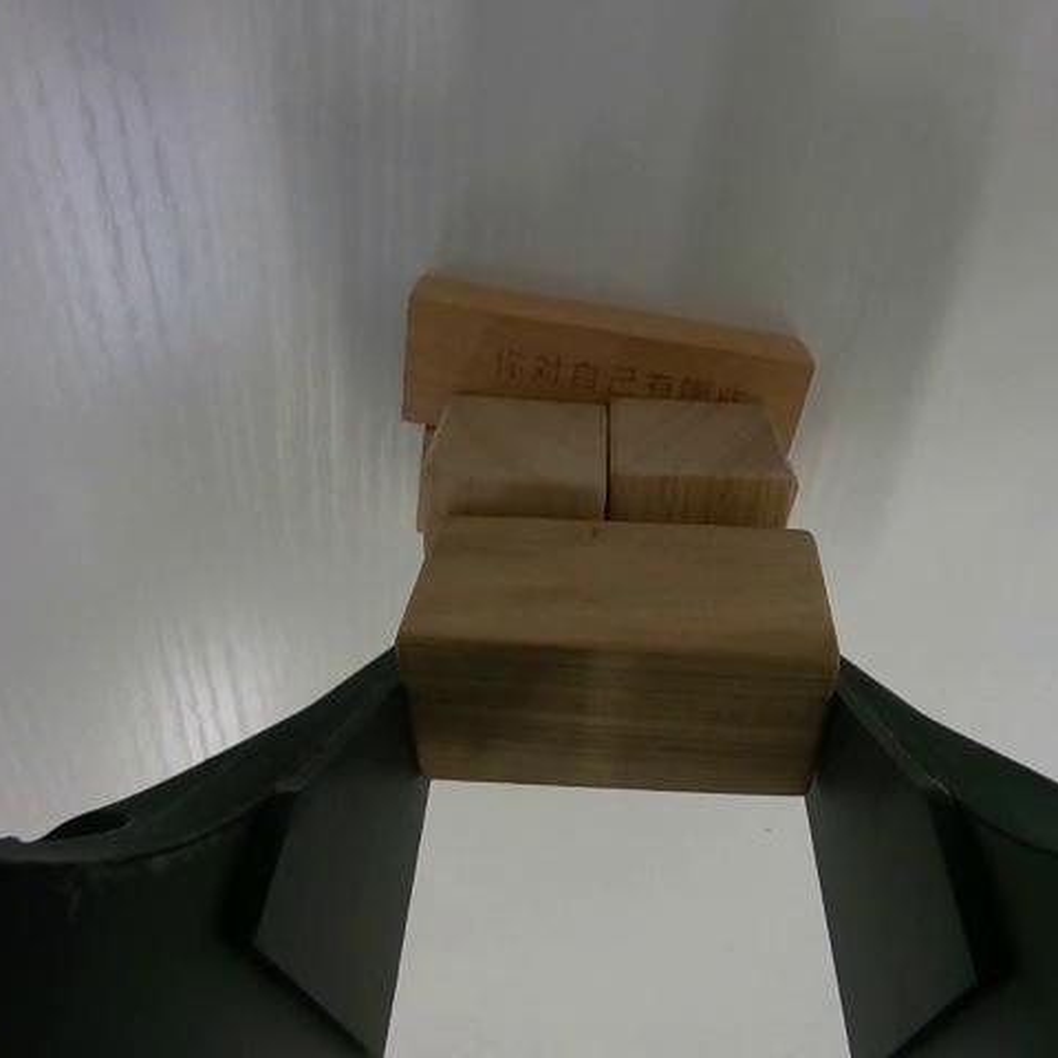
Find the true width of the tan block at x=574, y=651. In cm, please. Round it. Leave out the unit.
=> 4
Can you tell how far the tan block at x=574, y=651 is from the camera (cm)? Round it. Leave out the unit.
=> 12
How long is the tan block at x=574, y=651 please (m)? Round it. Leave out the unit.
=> 0.06
